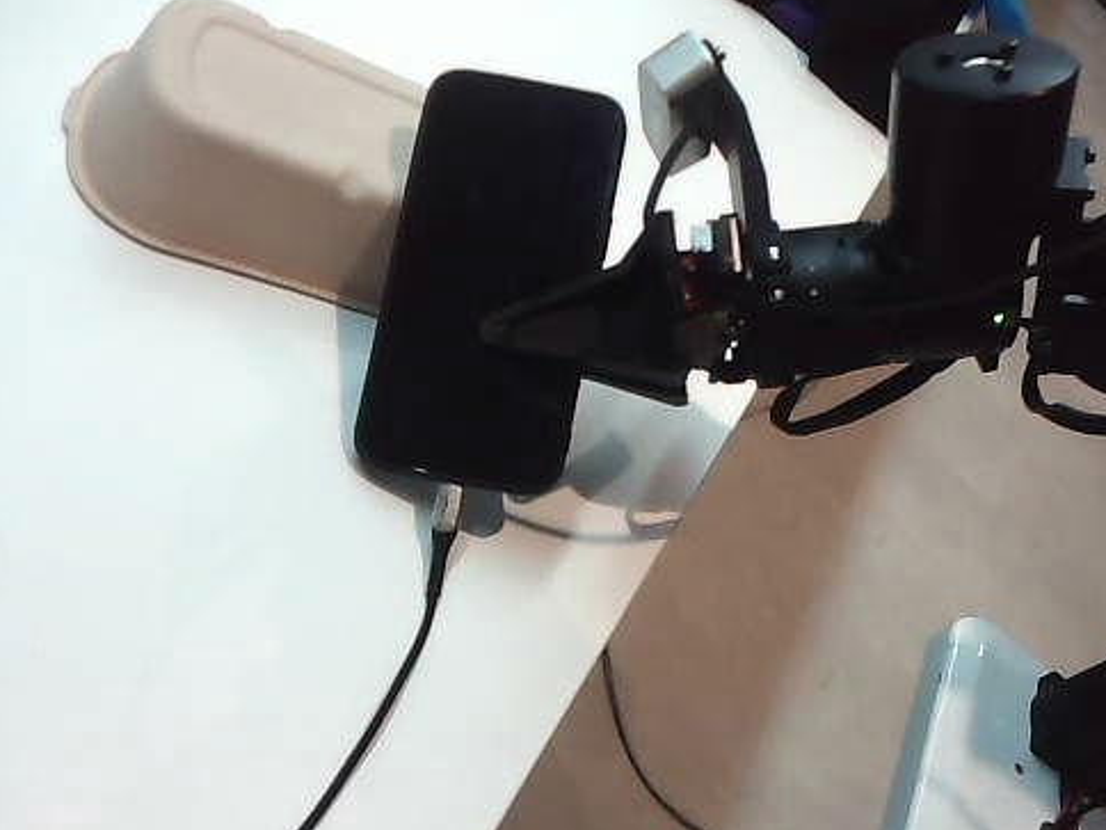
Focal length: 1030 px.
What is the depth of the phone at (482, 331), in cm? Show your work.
True span: about 17.3 cm
Edge pixels: (453, 480), (532, 83)
Span in the image = sqrt((532 - 453)^2 + (480 - 83)^2) = 405 px
Depth = focal length * true span / span in the image = 1030 * 17.3 / 405 = 44.0 cm
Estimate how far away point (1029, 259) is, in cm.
36.3
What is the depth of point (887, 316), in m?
0.38
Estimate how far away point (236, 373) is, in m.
0.40
